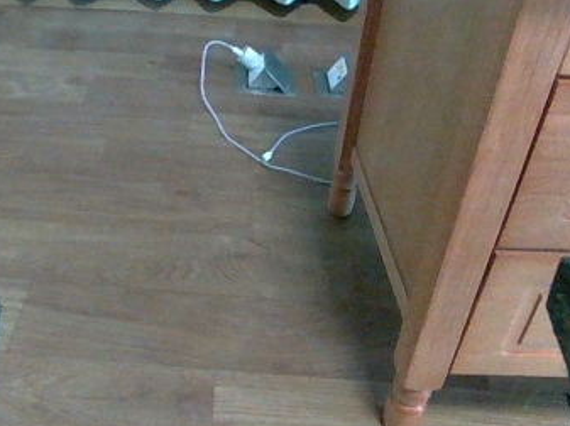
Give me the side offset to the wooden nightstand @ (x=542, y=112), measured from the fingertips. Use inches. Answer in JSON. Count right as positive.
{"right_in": 8.9}
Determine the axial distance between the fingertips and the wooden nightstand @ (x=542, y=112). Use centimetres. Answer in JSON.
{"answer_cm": 33.3}
